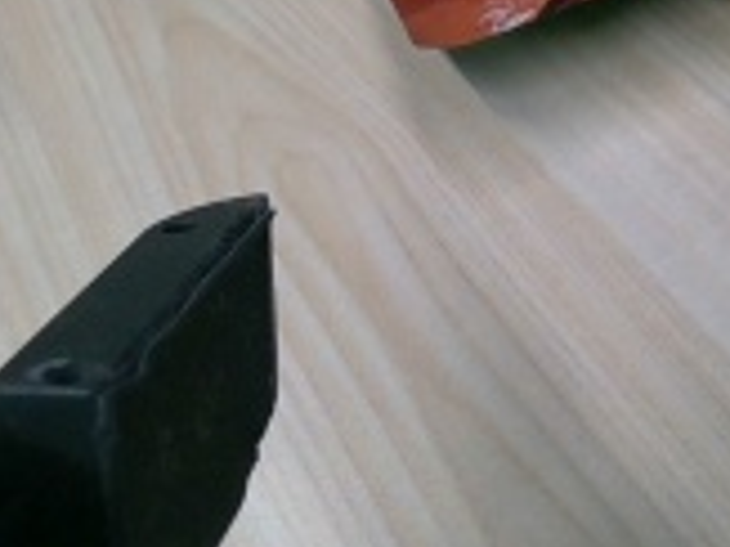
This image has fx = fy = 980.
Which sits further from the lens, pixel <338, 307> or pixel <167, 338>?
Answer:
Pixel <338, 307>
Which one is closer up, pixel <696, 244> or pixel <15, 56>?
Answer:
Pixel <696, 244>
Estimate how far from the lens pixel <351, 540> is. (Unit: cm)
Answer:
14.9 cm
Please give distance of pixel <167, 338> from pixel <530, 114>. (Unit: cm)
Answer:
11.3 cm
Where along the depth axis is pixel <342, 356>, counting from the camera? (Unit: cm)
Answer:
16.4 cm
